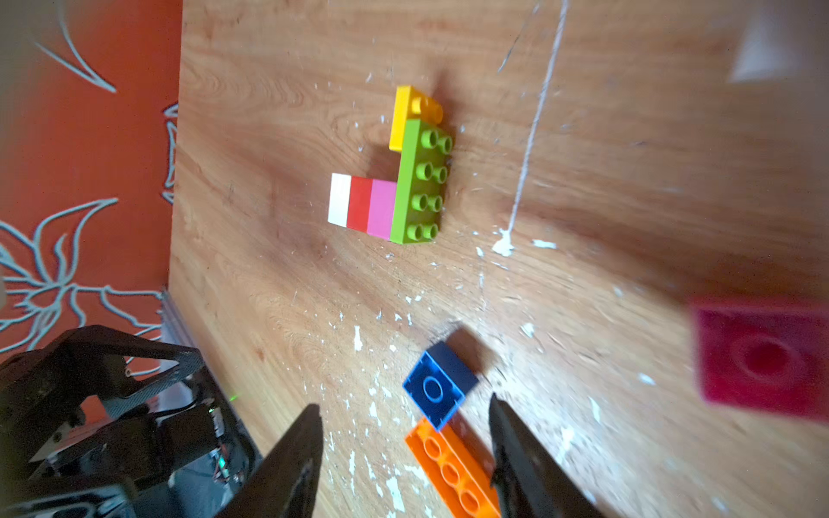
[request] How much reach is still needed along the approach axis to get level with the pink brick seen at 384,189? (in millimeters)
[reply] 108 millimeters.
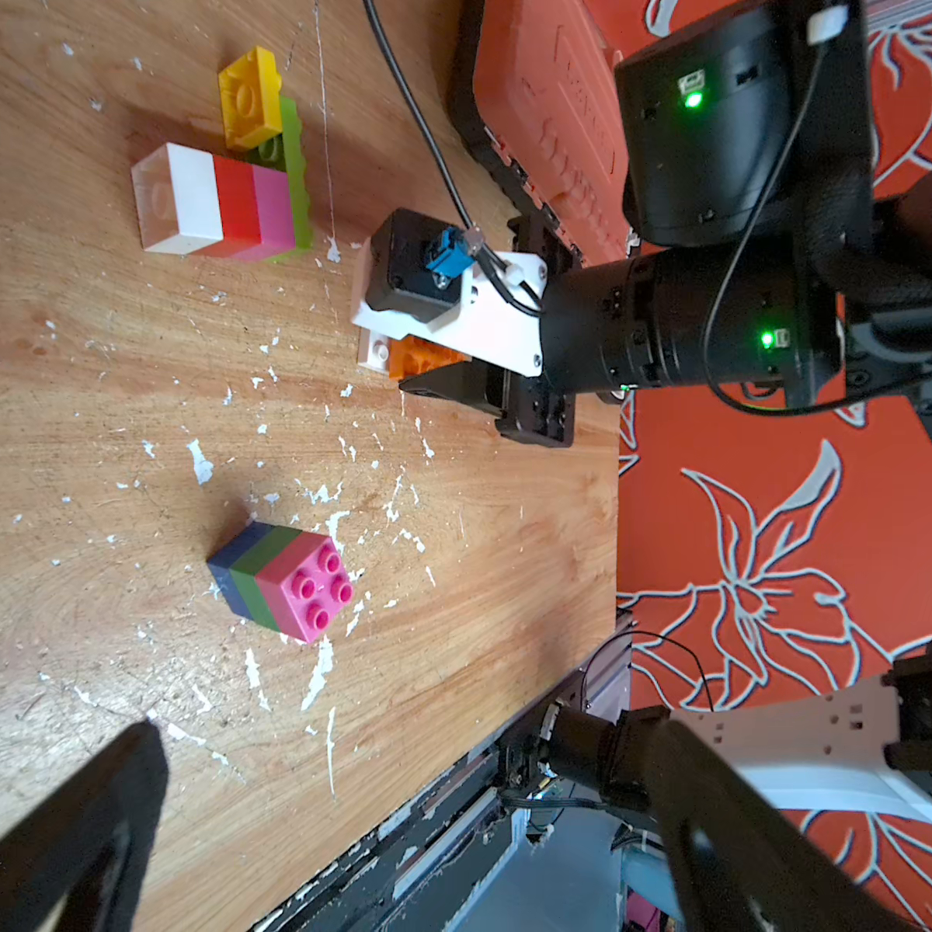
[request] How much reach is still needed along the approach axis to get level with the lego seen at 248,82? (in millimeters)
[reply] 224 millimeters.
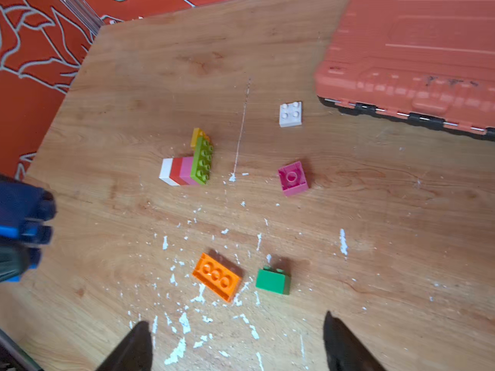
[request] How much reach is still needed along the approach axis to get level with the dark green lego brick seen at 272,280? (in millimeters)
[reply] 150 millimeters.
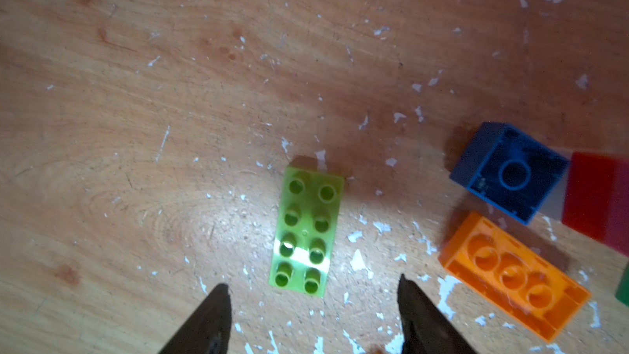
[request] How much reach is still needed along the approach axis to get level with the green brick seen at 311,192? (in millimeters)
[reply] 50 millimeters.
